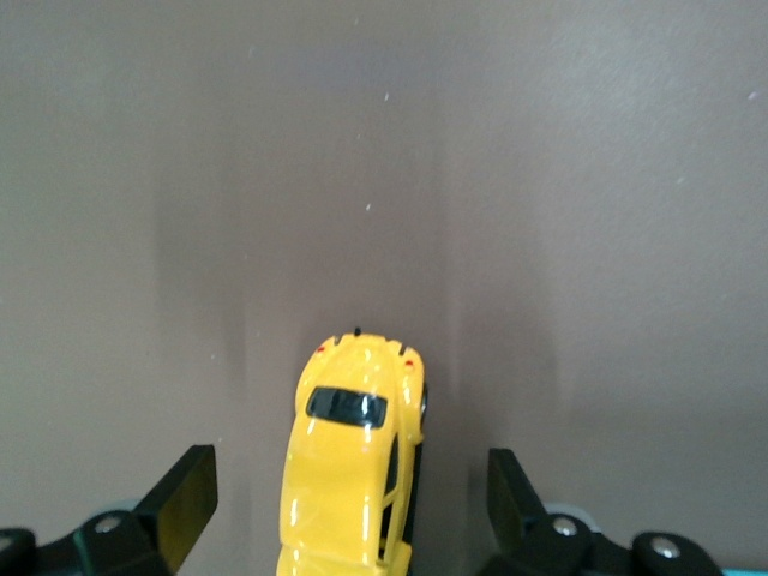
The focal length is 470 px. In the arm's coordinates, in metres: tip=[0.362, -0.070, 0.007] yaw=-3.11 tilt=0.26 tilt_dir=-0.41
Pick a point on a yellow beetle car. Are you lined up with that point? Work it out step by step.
Yellow beetle car: at (348, 501)
Where the gripper would land: (356, 458)
Offset right in the image ≈ 0.005 m
Offset up in the image ≈ -0.004 m
Image right, in the arm's axes = (cos(yaw), sin(yaw)) = (cos(-3.11), sin(-3.11)) = (-1.000, -0.032)
Image up, in the arm's axes = (-sin(yaw), cos(yaw)) = (0.032, -1.000)
Move = offset right · image right + offset up · image up = 0.005 · (-1.000, -0.032) + (-0.004) · (0.032, -1.000) = (-0.005, 0.004) m
Goal = tip + move = (0.362, -0.070) + (-0.005, 0.004) = (0.357, -0.066) m
Distance to move = √((-0.005)² + 0.004²) = 0.006 m
Lined up (within 0.02 m)? 0.006 < 0.02, so yes
